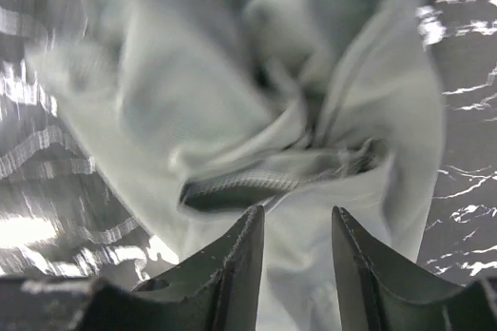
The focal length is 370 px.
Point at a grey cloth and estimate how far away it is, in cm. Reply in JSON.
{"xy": [247, 68], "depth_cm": 19.1}
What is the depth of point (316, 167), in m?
0.206
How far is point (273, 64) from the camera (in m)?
0.196
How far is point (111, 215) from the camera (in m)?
0.278
